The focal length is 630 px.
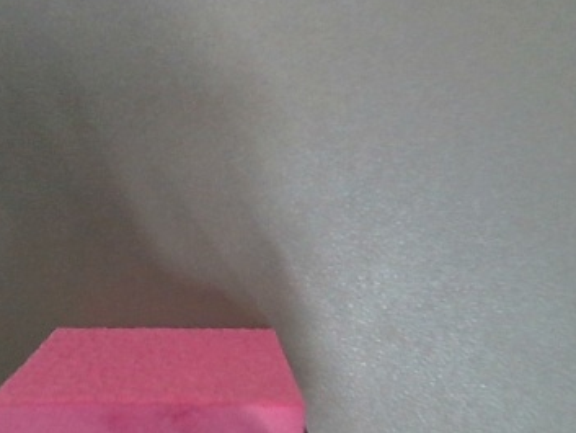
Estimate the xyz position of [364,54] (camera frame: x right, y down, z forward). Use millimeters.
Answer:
(20, -43, 171)

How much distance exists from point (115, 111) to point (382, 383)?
104mm

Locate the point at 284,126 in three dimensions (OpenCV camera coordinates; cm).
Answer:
(-0.1, -2.4, 17.0)

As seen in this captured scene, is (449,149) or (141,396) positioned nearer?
(141,396)

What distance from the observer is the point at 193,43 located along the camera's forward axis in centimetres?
16.6

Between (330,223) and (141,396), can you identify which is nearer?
(141,396)

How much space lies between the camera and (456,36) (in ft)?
0.57

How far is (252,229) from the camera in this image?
0.17 metres

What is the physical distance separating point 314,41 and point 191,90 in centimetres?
3.5

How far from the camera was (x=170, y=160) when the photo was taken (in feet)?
0.55

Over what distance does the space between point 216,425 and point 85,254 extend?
71 mm

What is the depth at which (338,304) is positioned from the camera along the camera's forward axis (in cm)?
17.6

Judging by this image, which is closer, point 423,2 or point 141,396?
point 141,396

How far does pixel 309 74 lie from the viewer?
0.17 m

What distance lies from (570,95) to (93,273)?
0.14 metres

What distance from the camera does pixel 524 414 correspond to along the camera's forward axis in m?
0.18

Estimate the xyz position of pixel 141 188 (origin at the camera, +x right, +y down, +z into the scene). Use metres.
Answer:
(-0.040, -0.008, 0.167)

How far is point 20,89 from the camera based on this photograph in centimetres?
16.2

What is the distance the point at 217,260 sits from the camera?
171 mm

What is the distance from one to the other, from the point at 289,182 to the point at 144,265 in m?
0.04
